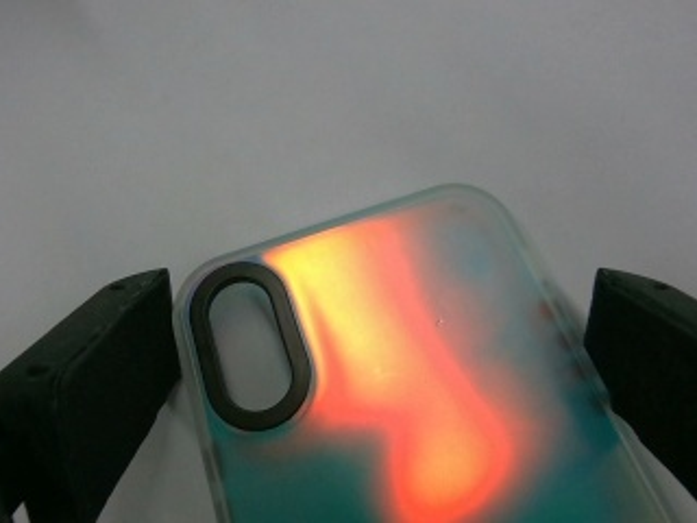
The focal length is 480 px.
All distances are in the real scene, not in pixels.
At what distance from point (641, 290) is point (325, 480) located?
0.066 meters

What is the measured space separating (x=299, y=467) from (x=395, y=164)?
7.2 cm

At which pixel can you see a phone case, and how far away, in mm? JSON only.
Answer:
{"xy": [401, 360], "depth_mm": 101}

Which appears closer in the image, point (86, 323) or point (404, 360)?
point (86, 323)

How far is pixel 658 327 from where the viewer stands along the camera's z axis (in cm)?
7.0

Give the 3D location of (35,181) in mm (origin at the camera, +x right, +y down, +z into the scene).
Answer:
(-76, -19, 113)

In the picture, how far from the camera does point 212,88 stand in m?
0.125

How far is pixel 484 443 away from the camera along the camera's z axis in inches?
3.72

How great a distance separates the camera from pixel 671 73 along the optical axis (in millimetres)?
131

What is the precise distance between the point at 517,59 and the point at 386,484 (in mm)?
113

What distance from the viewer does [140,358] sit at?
2.89 inches

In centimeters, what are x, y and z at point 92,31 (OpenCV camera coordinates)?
(-7.3, -6.5, 13.1)

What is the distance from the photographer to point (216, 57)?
12.9 centimetres

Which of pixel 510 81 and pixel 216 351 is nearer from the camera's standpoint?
pixel 216 351

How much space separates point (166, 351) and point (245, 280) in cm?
2.7

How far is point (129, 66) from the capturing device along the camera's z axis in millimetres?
127

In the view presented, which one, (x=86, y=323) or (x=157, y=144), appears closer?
(x=86, y=323)

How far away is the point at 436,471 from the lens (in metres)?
0.093
